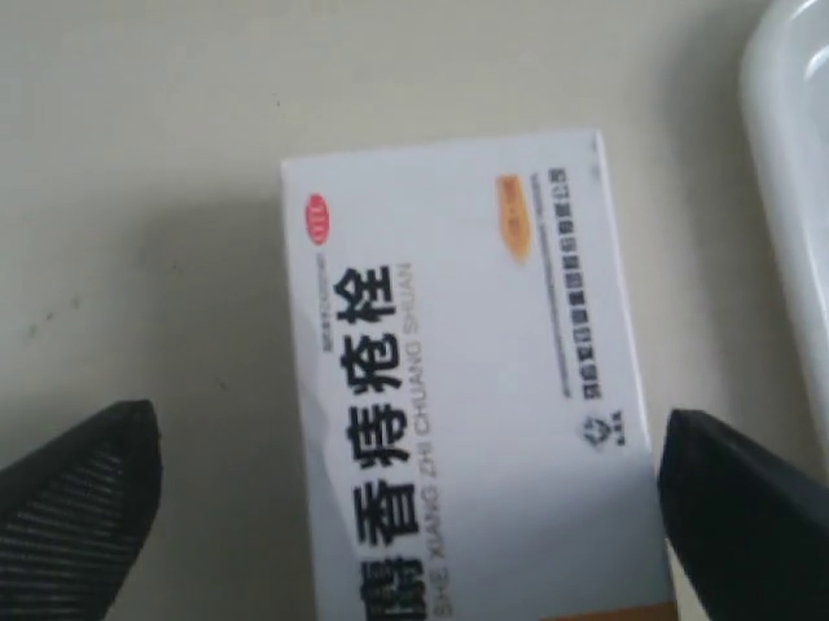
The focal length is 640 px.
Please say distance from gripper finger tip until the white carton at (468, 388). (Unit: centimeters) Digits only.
2.8
